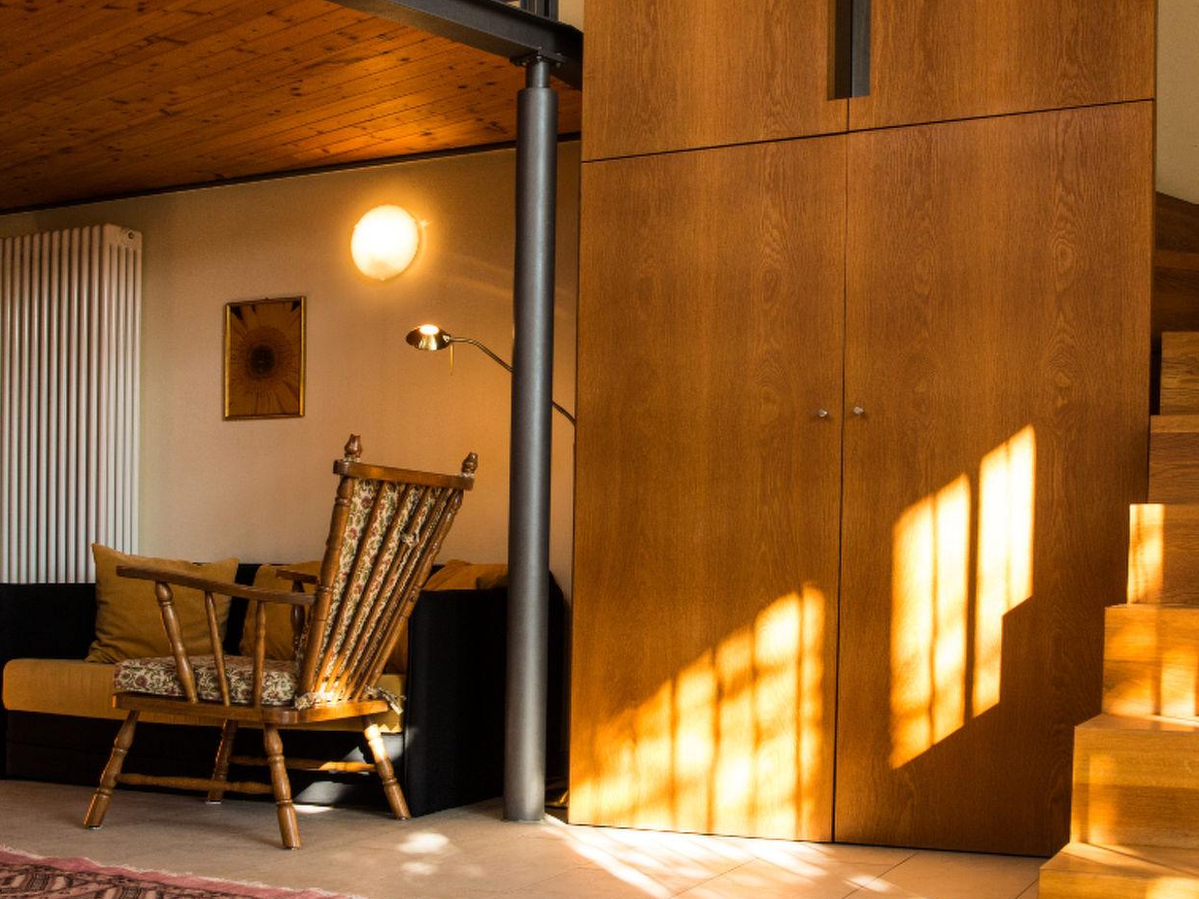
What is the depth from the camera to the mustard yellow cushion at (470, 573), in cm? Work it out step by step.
Edge pixels: (429, 576), (507, 573)
Real size across the line of sight ≈ 25.3 cm
Apparent size = √((507 - 429)² + (576 - 573)²) = 78 px
Focal length ≈ 1740 px
Distance = focal length × real size / apparent size = 1740 × 25.3 / 78 = 564.4 cm
